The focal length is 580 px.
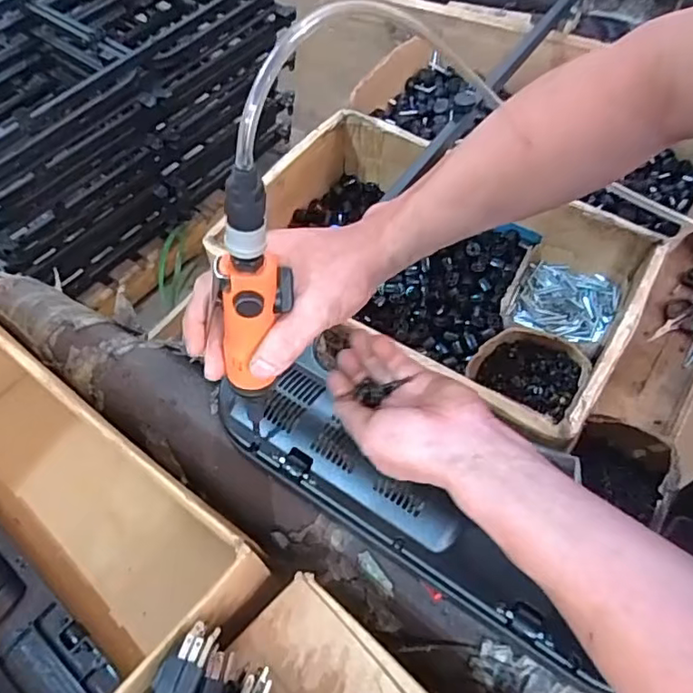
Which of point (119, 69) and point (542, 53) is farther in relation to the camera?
point (119, 69)

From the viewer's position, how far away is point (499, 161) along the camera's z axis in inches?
16.28

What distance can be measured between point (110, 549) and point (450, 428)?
530 mm

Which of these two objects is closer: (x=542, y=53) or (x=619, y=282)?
(x=619, y=282)

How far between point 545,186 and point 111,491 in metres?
0.645

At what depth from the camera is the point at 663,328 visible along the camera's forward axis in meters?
0.938

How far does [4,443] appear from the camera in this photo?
812 mm

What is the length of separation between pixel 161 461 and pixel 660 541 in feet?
1.536

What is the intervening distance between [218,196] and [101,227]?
1.237ft

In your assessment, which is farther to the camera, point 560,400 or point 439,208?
point 560,400

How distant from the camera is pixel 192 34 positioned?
157.6 cm

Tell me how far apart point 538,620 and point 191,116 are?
160.0 cm

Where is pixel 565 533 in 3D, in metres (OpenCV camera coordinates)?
(0.143, 0.123, 0.382)

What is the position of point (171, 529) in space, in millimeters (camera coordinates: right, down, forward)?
(-219, 230, 733)

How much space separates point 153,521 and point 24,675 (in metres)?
0.206

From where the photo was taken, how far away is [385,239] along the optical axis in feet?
1.341

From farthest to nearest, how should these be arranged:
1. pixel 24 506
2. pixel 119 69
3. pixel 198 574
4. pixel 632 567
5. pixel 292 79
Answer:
pixel 292 79 > pixel 119 69 > pixel 24 506 > pixel 198 574 > pixel 632 567

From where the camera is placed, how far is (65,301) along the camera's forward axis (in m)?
0.734

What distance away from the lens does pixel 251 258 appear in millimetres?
360

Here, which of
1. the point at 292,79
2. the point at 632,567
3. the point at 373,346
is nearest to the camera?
the point at 632,567

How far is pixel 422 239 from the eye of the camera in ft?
1.394

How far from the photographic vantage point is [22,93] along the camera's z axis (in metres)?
1.758

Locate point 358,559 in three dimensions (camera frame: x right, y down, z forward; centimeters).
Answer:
(1.1, 19.9, 54.5)
